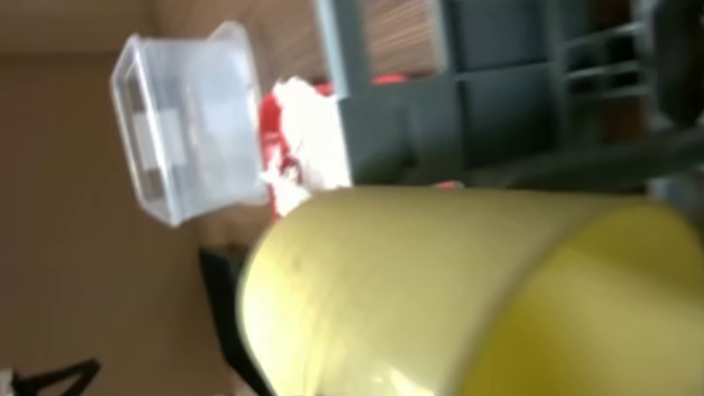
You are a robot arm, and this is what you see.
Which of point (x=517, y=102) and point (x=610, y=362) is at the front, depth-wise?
point (x=610, y=362)

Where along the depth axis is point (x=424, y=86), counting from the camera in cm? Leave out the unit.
18.0

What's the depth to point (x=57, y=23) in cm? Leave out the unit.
93.1

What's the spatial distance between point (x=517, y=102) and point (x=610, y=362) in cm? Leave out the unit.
9.9

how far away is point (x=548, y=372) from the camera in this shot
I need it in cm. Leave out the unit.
13.8

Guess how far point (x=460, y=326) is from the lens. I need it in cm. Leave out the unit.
7.7

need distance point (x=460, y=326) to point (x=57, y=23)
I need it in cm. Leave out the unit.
102.9

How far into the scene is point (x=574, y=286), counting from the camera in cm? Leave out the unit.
13.3

